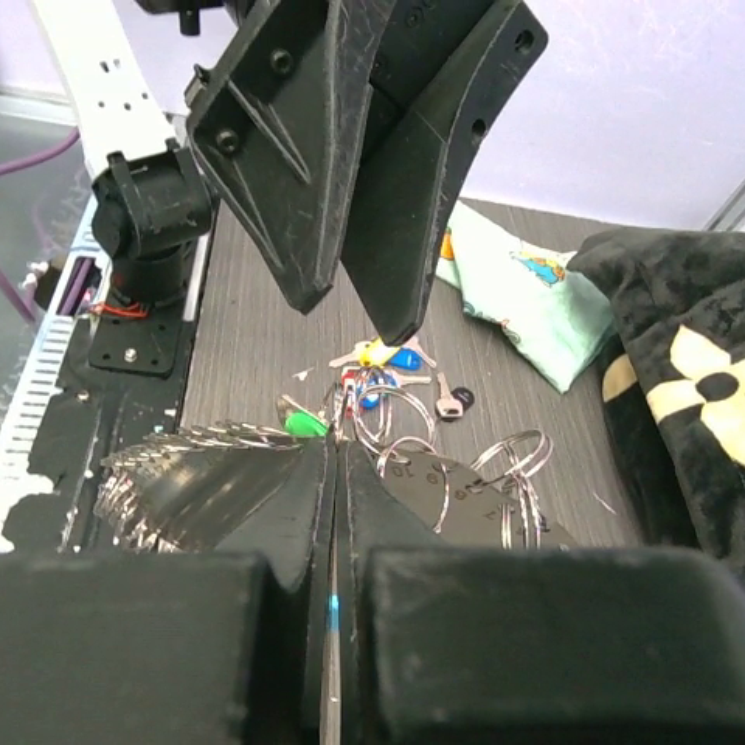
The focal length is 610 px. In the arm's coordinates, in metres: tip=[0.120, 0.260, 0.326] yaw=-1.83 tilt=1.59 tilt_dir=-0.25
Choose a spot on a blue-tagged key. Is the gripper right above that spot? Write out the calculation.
Blue-tagged key: at (407, 360)
Spot straight below the gripper: (228, 725)
Gap right in the image: about 0.131 m
Gap up in the image: about 0.318 m
Image right, in the arm's axes = (cos(yaw), sin(yaw)) = (cos(-1.83), sin(-1.83)) = (-0.256, -0.967)
Image up, in the arm's axes = (-sin(yaw), cos(yaw)) = (0.967, -0.256)
Move = gap right * image right + gap up * image up = 0.131 * (-0.256, -0.967) + 0.318 * (0.967, -0.256) = (0.274, -0.208) m
Goal = tip + move = (0.120, 0.260) + (0.274, -0.208) = (0.394, 0.052) m
Length of the move = sqrt(0.274^2 + (-0.208)^2) = 0.344 m
Lined up (within 0.02 m)? 0.344 >= 0.02, so no
